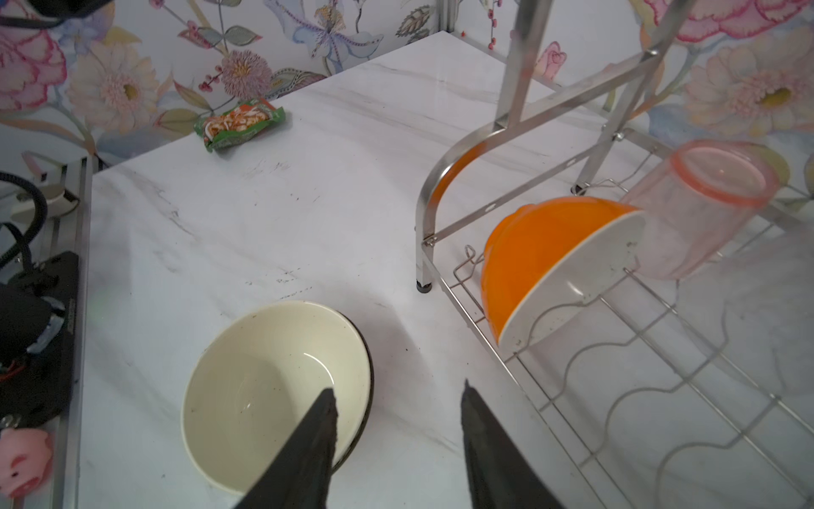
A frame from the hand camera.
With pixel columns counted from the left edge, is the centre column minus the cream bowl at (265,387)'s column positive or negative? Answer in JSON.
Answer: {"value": "positive"}
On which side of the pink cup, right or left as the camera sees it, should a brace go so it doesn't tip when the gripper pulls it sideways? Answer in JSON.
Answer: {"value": "left"}
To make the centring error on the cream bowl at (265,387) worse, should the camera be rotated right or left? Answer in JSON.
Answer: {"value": "right"}
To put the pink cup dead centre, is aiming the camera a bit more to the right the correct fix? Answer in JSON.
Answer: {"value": "yes"}
